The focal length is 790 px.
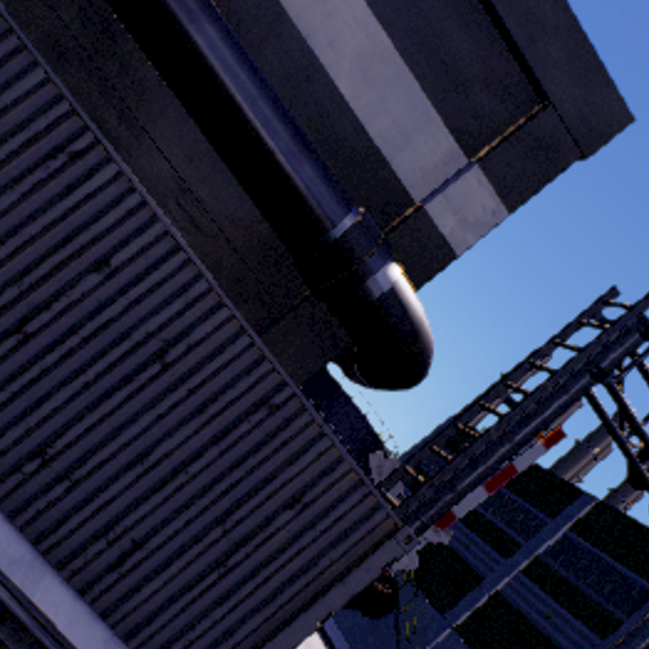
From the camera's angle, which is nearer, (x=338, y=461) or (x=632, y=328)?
(x=338, y=461)

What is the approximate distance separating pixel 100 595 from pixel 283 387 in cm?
222

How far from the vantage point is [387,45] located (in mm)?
11223

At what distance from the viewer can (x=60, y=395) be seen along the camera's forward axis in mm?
5958

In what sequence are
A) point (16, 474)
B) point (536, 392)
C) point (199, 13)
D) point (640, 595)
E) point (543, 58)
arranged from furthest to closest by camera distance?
point (640, 595) > point (543, 58) > point (536, 392) > point (199, 13) > point (16, 474)

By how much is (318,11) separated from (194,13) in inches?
96.9

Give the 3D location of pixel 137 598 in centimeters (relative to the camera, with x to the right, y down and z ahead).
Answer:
(-153, 221, 636)

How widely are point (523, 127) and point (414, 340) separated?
373 cm

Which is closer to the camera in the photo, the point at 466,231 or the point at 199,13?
the point at 199,13

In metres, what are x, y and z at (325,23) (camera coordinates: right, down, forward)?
(-0.01, -4.16, 10.91)

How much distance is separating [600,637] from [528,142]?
97.6ft

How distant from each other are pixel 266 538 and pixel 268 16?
723 cm

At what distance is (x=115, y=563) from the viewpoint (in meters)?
6.28

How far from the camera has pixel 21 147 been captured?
5629mm

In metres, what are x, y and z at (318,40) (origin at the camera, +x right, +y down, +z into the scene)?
(-0.11, -3.93, 10.92)

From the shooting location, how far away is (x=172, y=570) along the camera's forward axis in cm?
642

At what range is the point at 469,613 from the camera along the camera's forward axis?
134 ft

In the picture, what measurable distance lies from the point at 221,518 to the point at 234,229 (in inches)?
210

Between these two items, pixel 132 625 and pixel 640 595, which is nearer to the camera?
pixel 132 625

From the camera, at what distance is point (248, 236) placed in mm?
11019

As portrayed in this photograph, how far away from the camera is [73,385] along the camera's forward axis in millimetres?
5975

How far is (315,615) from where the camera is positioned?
268 inches

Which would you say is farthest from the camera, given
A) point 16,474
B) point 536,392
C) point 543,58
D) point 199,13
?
point 543,58
